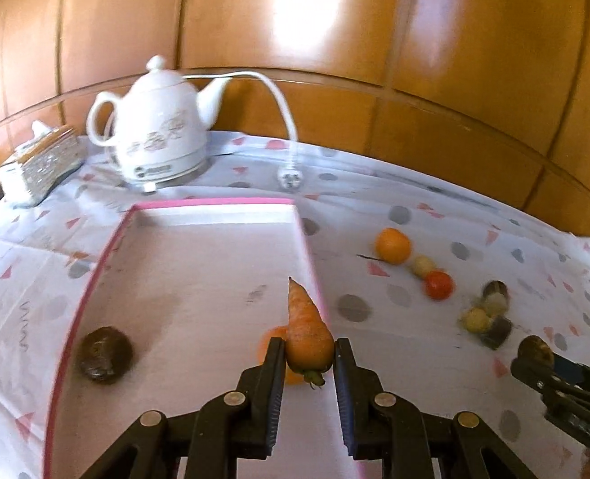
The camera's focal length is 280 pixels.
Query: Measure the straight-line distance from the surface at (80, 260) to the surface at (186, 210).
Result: ~139 mm.
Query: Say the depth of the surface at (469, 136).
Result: ~418 mm.
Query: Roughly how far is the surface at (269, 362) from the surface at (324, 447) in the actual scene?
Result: ~93 mm.
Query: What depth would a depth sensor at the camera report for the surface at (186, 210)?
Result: ~289 mm.
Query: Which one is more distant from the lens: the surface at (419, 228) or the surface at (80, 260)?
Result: The surface at (419, 228).
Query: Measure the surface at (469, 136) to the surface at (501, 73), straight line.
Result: ~154 mm.
